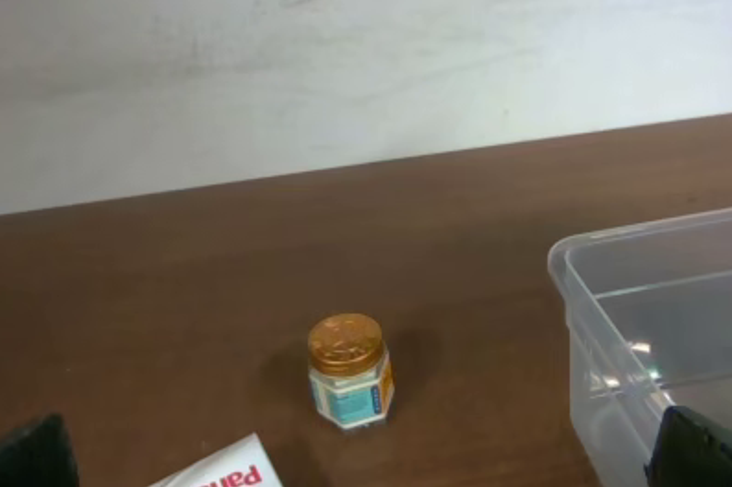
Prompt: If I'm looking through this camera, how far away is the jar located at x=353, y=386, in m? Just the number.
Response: 0.307

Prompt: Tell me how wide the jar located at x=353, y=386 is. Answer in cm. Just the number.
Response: 4.1

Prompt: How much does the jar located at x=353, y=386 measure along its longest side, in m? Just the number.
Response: 0.061

